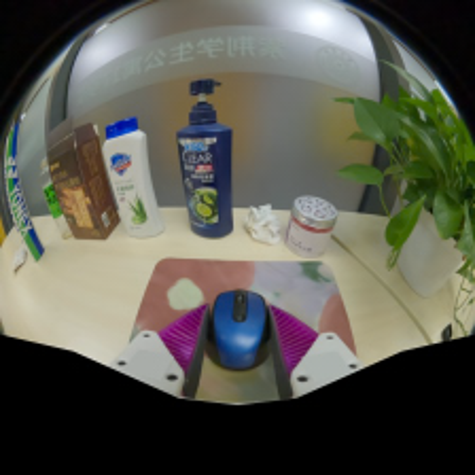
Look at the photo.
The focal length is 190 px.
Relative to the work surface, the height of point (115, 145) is seventeen centimetres.
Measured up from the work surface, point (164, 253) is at zero centimetres.
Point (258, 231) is two centimetres above the work surface.
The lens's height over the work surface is twenty centimetres.
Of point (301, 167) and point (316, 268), point (301, 167) is higher.
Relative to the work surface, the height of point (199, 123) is eighteen centimetres.
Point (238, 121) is seventeen centimetres above the work surface.
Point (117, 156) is fifteen centimetres above the work surface.
